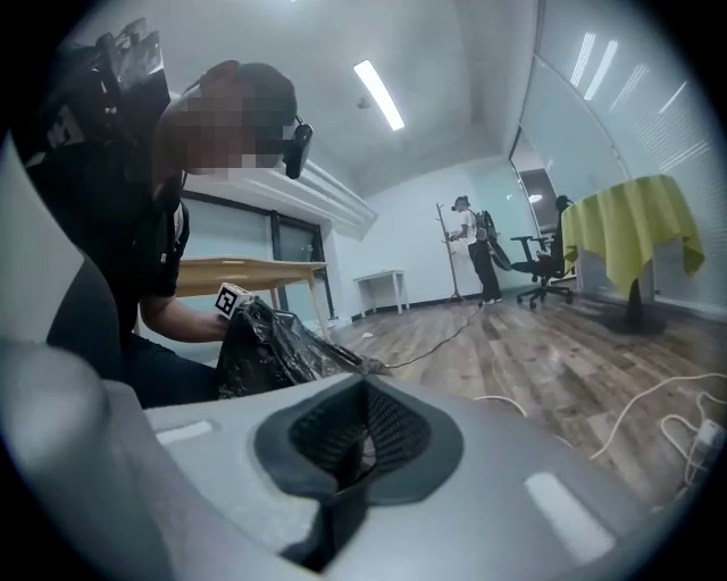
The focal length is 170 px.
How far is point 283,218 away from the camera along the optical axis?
2315mm

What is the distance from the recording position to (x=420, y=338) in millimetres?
1391

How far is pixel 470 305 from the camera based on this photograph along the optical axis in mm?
2263

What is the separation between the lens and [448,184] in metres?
2.732

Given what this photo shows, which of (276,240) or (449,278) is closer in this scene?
(276,240)

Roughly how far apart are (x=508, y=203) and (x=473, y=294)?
1.737 meters

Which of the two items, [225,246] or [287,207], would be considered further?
[287,207]

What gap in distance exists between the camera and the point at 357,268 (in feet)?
11.166

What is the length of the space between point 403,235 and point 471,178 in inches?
67.16

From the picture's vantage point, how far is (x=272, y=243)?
2164mm

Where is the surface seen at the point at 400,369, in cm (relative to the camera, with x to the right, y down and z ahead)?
(20.2, 44.6, 91.4)

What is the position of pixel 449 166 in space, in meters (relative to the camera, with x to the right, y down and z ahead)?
(1.635, -2.428, 2.685)

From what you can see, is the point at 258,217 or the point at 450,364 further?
the point at 258,217

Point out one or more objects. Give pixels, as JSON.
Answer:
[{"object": "bag", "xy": [274, 347]}]

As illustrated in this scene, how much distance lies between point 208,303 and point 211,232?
2.612ft

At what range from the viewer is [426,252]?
3045mm

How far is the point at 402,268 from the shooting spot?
331.4 cm

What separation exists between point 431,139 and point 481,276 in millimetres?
3110
